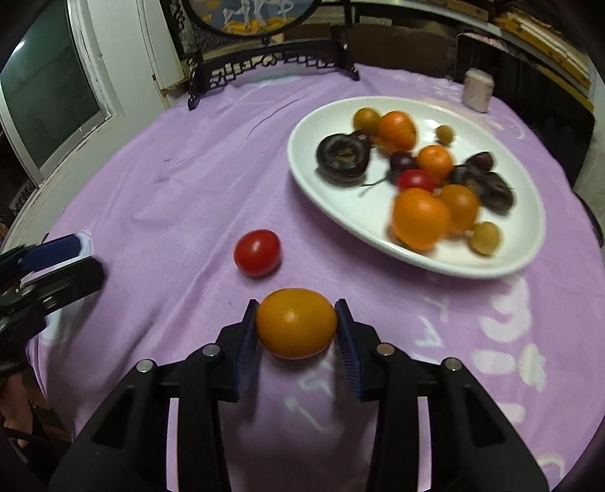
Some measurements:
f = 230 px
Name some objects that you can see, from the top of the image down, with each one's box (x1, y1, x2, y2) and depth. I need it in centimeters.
1. black decorative stand: [188, 26, 360, 110], 41.3 cm
2. white oval plate: [288, 97, 545, 279], 16.9 cm
3. dark purple grape: [350, 130, 373, 148], 18.9 cm
4. dark dried fruit: [316, 134, 370, 183], 17.3 cm
5. dark dried fruit: [464, 151, 494, 172], 15.0 cm
6. dark purple grape: [389, 151, 419, 175], 16.9 cm
7. dark dried fruit: [447, 164, 468, 184], 14.9 cm
8. red cherry tomato: [397, 170, 436, 193], 14.8 cm
9. red cherry tomato: [234, 230, 281, 277], 14.1 cm

